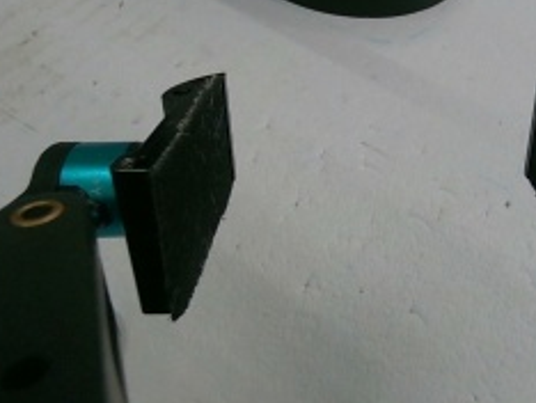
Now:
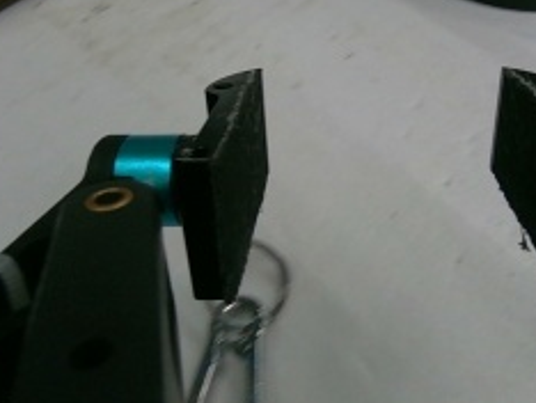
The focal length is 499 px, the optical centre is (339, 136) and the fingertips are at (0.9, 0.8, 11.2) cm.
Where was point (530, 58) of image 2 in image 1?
[383, 64]
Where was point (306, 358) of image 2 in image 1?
out of view
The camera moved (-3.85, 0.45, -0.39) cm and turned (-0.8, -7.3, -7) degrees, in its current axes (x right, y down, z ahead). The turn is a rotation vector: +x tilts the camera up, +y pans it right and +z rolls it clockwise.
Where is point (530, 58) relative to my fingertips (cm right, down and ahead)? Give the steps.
Same point in image 1: (383, 64)
Lens distortion: small
Corrected for the turn = (383, 64) rotated by (0.8, 7.3, 7) degrees = (457, 65)
Disparity in x = 457 - 530 = -73 px
Pixels from centre = 457 - 339 = 118 px
Depth = (focal length × move right - pixels from centre × move ahead) / disparity = (499 × (-3.85) - 118 × (-0.39)) / (-73) = (-1921.15 - (-46.02)) / (-73) = -1875.13 / (-73) = 25.7 cm
Right of the camera = (x - centre x) × depth / focal length = (530 - 339) × 25.7 / 499 = 9.8 cm
Down from the camera = (y - centre y) × depth / focal length = (58 - 136) × 25.7 / 499 = -4.0 cm
Offset = (right, down, depth) - fingertips = (9.8, -4.0, 25.7) - (0.9, 0.8, 11.2) = (8.9, -4.8, 14.5) cm
Is that point where the fingertips would close? no
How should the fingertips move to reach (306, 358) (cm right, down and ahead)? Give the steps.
Same point in image 1: out of view, so can't triangulate
Estimated depth ≈ 15.4 cm
Right of the camera = (x - centre x) × depth / focal length = (306 - 339) × 15.4 / 499 = -1.0 cm
Down from the camera = (y - centre y) × depth / focal length = (358 - 136) × 15.4 / 499 = 6.9 cm
Offset = (right, down, depth) - fingertips = (-1.0, 6.9, 15.4) - (0.9, 0.8, 11.2) = (-1.9, 6.1, 4.2) cm
Is that point where the fingertips would close? no
